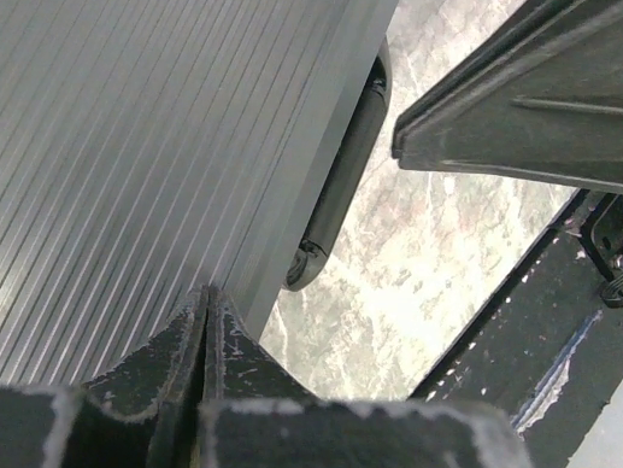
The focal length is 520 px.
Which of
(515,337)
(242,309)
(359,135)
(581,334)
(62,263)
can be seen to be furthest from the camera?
(581,334)

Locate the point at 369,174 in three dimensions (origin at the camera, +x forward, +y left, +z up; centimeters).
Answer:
(30.6, -3.1, 3.4)

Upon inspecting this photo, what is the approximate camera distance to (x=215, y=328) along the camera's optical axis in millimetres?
106

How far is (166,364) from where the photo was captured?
8.5cm

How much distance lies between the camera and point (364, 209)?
303 millimetres

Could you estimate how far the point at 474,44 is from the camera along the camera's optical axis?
349 mm

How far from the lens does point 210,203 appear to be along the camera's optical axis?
153 millimetres

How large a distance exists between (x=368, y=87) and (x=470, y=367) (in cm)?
18.1

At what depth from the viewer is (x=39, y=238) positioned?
128mm

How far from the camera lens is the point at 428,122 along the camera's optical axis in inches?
6.62

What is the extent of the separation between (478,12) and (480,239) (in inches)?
5.73

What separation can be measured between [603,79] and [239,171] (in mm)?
106

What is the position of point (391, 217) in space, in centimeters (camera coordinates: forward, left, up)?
(31.2, -4.4, 0.9)

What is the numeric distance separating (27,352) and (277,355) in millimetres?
161

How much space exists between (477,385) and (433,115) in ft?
0.735

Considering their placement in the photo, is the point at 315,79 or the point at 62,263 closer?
the point at 62,263

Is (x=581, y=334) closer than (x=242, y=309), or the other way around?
(x=242, y=309)

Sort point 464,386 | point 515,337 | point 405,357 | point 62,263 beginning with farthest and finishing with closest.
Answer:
point 515,337
point 464,386
point 405,357
point 62,263

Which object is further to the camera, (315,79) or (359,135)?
(359,135)

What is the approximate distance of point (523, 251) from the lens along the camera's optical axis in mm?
364

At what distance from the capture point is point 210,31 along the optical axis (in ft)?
0.508

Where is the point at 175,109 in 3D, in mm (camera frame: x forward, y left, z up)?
(149, 40, 37)

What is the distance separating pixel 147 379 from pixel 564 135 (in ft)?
0.479
